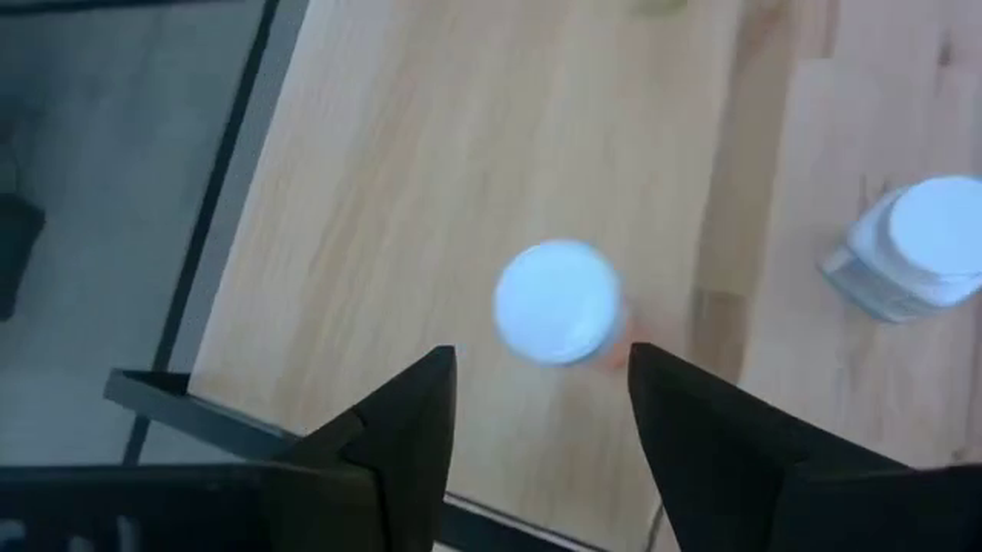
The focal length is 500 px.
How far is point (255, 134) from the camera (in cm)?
155.9
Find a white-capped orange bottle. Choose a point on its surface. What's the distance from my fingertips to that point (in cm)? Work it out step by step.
Where the fingertips would meet: pixel (542, 368), depth ≈ 11.0 cm
White-capped orange bottle: pixel (556, 301), depth ≈ 10.3 cm
Ahead = object depth - fingertip depth = 10.3 - 11.0 = -0.7 cm
Right of the fingertips ≈ 0.2 cm
Down from the fingertips ≈ -1.5 cm
Total distance = √(ahead² + right² + down²) = √((-0.7)² + 0.2² + (-1.5)²) = 1.7 cm
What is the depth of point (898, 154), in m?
0.267
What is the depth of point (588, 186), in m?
0.171
